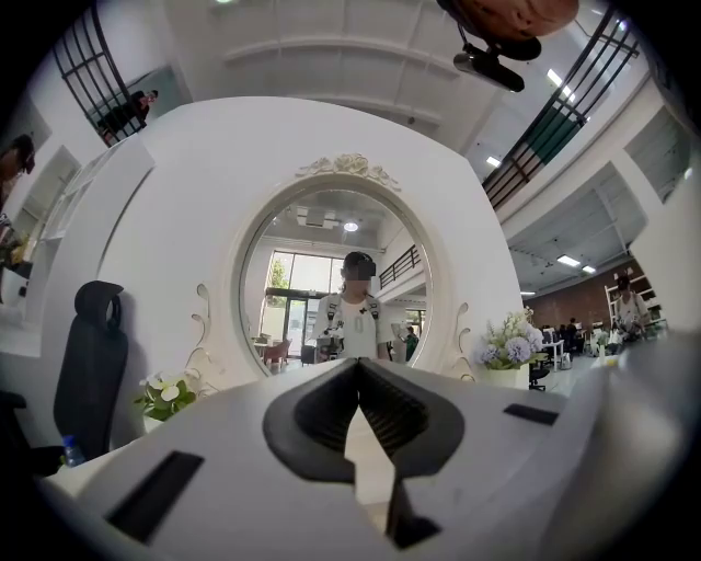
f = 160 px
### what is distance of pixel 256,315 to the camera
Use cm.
approximately 32.6 cm

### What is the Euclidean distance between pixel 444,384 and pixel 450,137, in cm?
approximately 461.5 cm

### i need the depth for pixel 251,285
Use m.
approximately 0.339 m

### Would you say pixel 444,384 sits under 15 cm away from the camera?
yep

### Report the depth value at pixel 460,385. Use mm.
approximately 66 mm

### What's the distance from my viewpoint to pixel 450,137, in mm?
approximately 2688 mm

